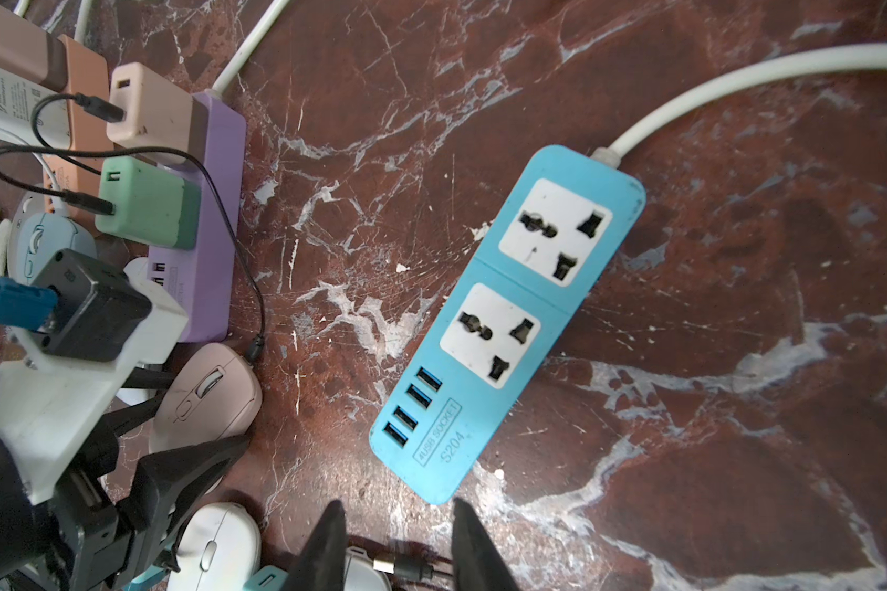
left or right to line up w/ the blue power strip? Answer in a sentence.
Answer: I'm going with right.
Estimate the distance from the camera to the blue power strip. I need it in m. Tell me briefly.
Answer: About 0.159 m.
